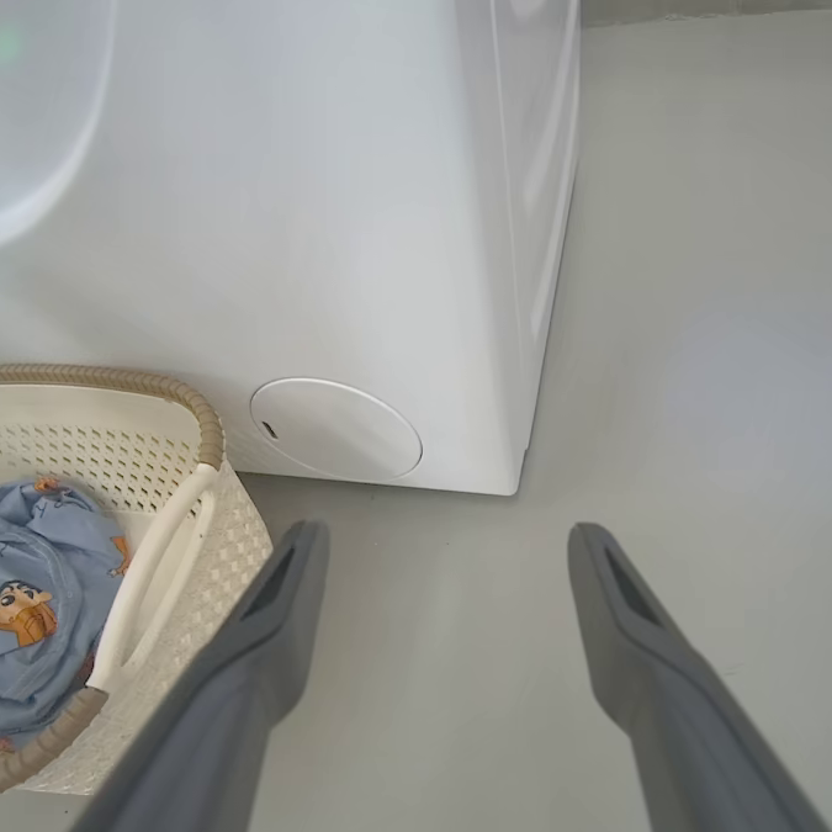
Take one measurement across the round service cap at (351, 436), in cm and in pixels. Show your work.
True size ≈ 10.8 cm
Edges: (252, 398), (418, 462)
Apparent size = √((418 - 252)² + (462 - 398)²) = 178 px
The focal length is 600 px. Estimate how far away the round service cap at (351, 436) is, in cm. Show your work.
Depth = focal length · true size / apparent size = 600 · 10.8 / 178 = 36.4 cm
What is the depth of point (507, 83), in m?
0.217
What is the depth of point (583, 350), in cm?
46.8
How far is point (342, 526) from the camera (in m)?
0.423
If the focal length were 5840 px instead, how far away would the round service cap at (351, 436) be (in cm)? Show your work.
Depth = focal length · true size / apparent size = 5840 · 10.8 / 178 = 354.3 cm
